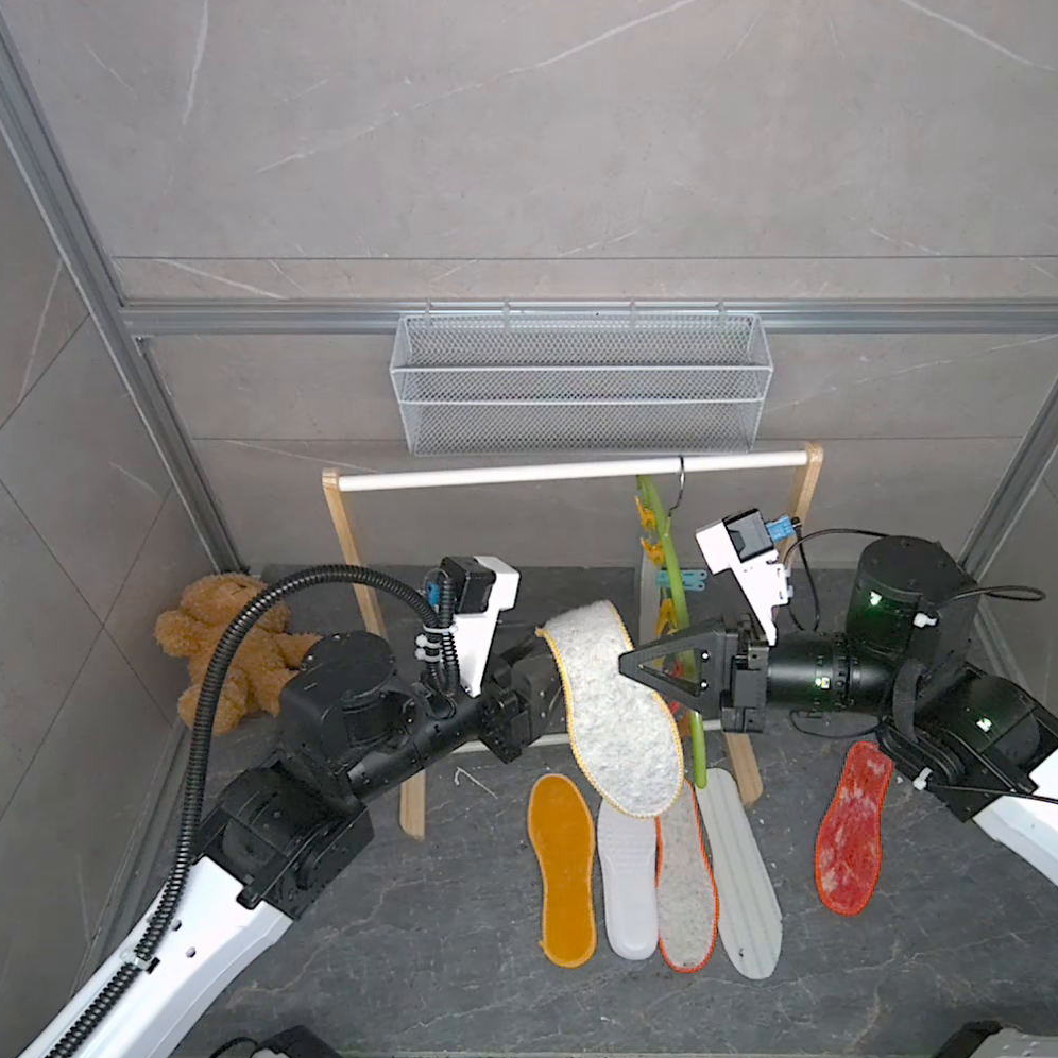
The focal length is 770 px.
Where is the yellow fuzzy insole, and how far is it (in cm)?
(562, 821), 94.6 cm
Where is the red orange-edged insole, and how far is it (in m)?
(850, 850), 0.925 m
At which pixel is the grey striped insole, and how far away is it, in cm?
(751, 929), 87.0 cm
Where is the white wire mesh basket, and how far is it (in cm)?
(716, 388), 90.5 cm
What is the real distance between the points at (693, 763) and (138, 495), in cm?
80.7
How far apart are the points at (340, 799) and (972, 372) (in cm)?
95.7
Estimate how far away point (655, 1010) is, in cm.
82.3
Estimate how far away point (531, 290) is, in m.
0.924
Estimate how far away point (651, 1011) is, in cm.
82.3
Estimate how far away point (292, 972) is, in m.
0.845
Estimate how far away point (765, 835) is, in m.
0.947
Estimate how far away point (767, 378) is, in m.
0.870
